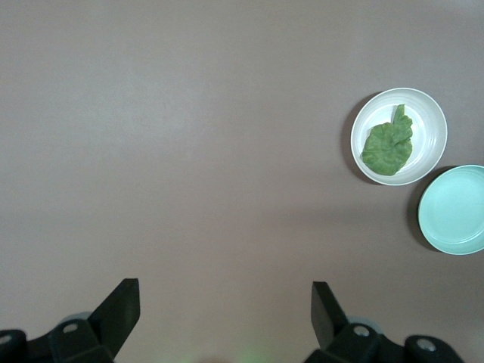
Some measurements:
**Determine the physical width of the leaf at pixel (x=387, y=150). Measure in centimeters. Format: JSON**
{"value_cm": 11.2}

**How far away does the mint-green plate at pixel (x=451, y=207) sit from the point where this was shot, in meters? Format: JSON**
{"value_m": 0.635}

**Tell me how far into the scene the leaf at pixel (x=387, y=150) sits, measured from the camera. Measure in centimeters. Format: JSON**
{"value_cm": 60.6}

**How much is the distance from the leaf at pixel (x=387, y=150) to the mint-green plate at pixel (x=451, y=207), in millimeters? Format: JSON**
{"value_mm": 198}

